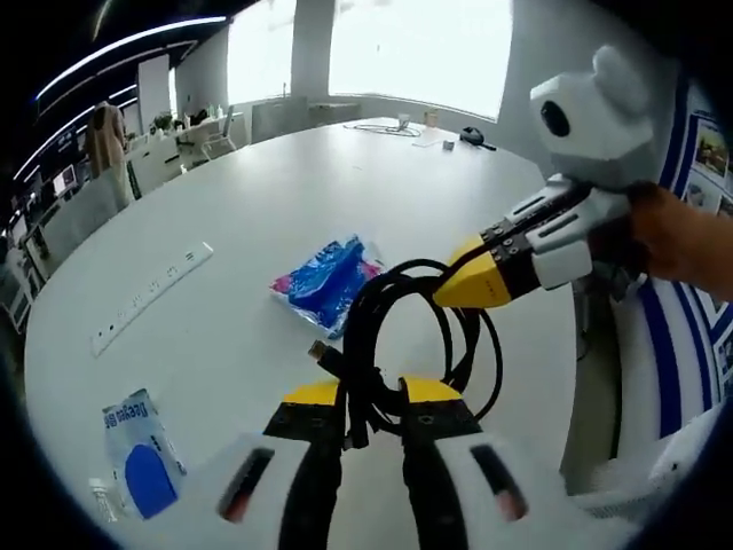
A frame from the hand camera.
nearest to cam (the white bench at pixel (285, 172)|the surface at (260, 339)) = The surface at (260, 339)
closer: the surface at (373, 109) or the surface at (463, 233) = The surface at (463, 233)
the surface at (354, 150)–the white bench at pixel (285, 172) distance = 0.289 metres
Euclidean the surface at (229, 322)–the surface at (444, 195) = 0.519 metres
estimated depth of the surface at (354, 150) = 0.763 metres
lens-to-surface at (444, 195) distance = 0.545 metres
